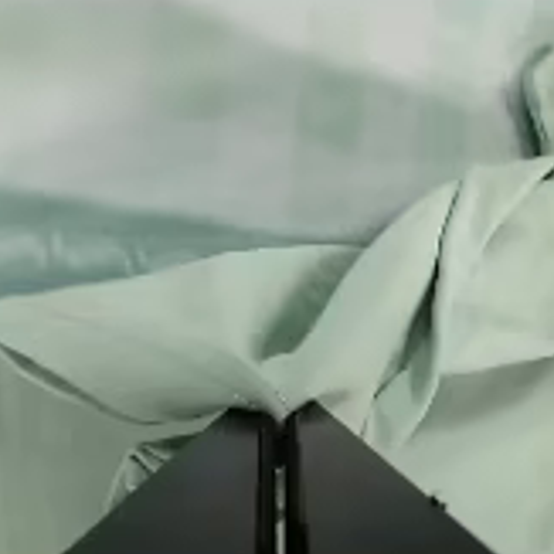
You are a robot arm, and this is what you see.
Give the 3D distance separating the surface at <365, 198> and the surface at <22, 42>. Reply in plain English.
My estimate is 17.2 centimetres.
Could you check which is nearer to the camera, the surface at <504, 73> or the surface at <22, 42>? Reply in plain English.
The surface at <22, 42> is closer.
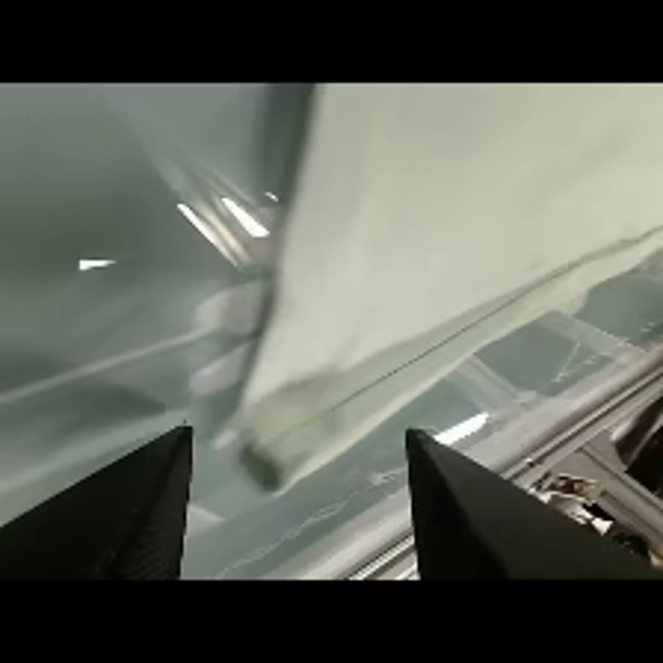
Give the 3D distance separating the surface at <217, 430> and the surface at <557, 368>. Reply in plain English.
My estimate is 23.9 centimetres.
Could you check which is nearer to the camera, the surface at <569, 184> or the surface at <217, 430>? Reply in plain English.
The surface at <217, 430> is closer.
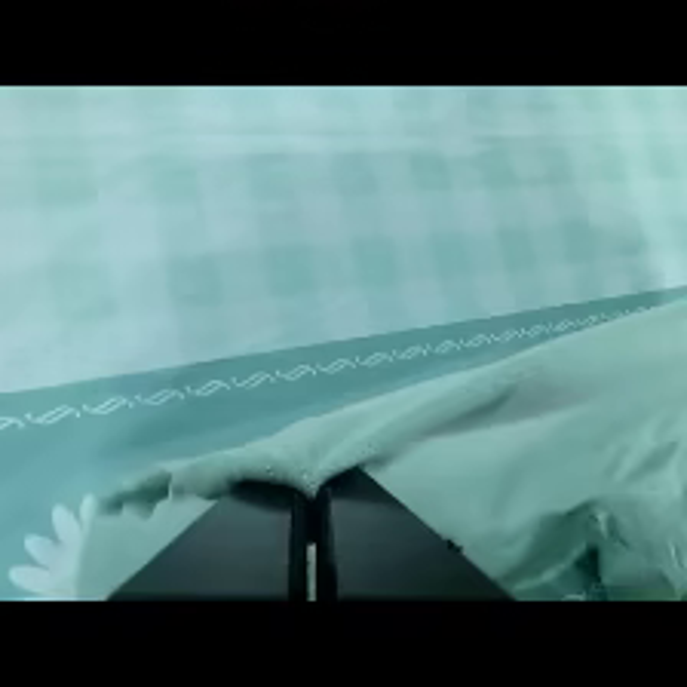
Give the 3D distance separating the surface at <351, 111> and the surface at <378, 130>. Reply in plain English.
My estimate is 2.8 centimetres.
Could you check which is nearer to the camera, the surface at <75, 513> or the surface at <280, 136>? Reply in plain English.
The surface at <75, 513> is closer.
